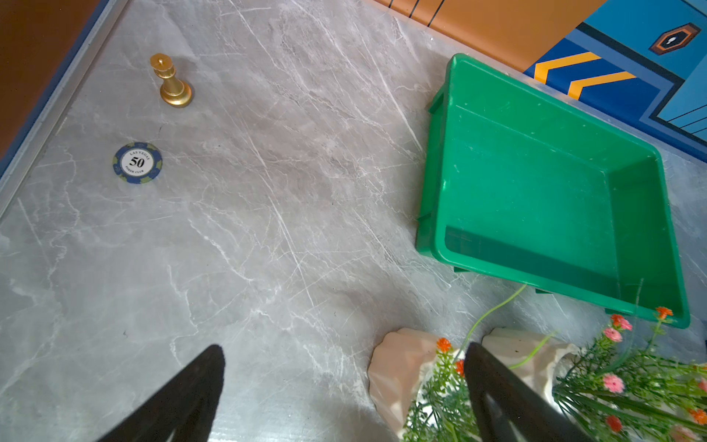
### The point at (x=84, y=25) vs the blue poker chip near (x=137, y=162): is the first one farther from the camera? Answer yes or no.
yes

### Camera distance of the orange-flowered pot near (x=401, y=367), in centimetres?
21.1 cm

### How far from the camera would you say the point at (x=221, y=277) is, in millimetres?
242 mm

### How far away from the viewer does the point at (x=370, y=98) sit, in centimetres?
33.6 cm

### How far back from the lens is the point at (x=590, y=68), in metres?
0.434 m

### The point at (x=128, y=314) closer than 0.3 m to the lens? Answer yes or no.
yes

